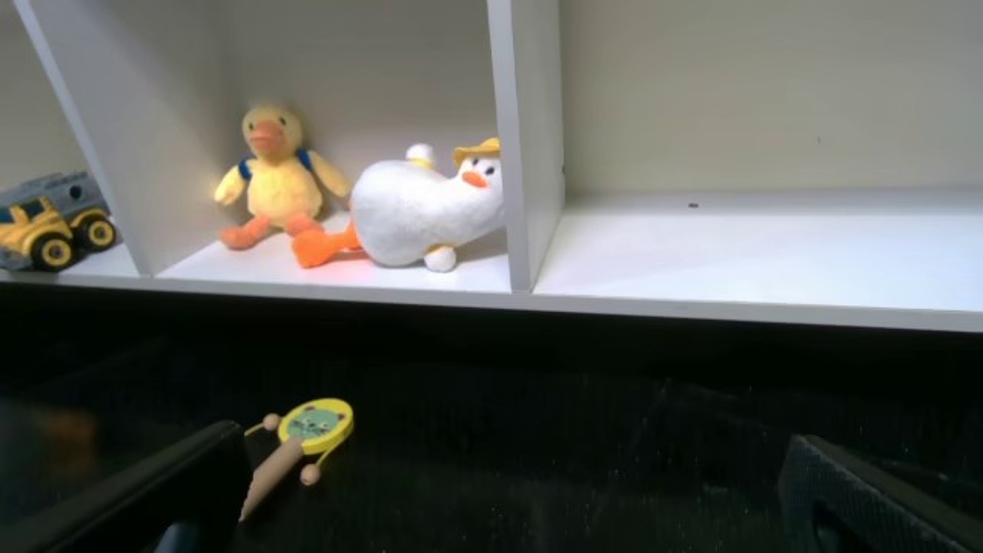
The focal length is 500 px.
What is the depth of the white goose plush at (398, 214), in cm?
35.4
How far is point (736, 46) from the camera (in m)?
0.403
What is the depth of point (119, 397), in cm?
41.1
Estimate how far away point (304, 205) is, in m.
0.459
